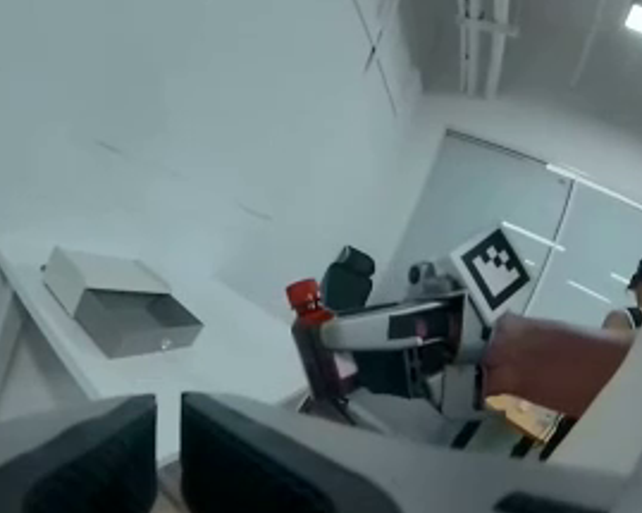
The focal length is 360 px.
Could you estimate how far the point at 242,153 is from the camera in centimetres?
118.5

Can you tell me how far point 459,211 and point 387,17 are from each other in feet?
5.17

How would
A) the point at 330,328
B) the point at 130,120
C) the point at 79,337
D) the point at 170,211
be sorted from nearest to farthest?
1. the point at 330,328
2. the point at 79,337
3. the point at 130,120
4. the point at 170,211

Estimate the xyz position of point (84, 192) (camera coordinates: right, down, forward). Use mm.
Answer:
(-530, -147, 691)

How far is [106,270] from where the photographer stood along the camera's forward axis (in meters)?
0.60

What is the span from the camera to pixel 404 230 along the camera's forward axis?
305.6cm

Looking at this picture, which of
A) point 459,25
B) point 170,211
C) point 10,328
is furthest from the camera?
point 459,25

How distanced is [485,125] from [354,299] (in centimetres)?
178.1

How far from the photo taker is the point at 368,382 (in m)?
0.35

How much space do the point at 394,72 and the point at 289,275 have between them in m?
1.48

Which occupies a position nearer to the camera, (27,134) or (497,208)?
(27,134)

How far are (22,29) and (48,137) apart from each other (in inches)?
8.98

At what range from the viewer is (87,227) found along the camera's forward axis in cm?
73.4

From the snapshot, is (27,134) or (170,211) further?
(170,211)

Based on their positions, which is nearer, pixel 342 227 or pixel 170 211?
pixel 170 211

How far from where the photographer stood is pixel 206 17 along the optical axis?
812 mm

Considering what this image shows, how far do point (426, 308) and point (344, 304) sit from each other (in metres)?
2.45

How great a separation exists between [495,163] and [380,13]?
64.50 inches

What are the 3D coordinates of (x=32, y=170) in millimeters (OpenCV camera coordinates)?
(-570, -174, 550)

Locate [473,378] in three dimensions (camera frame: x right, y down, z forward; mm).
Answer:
(132, 100, 316)

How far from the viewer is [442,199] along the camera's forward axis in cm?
302.2

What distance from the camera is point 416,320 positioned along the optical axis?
298 millimetres

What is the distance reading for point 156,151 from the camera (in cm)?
84.1
